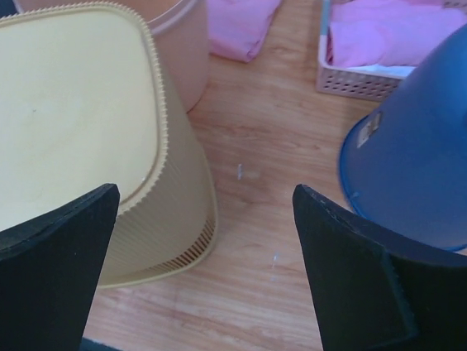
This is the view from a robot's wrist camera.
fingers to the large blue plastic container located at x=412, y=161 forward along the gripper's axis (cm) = 13.3
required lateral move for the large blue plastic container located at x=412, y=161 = right
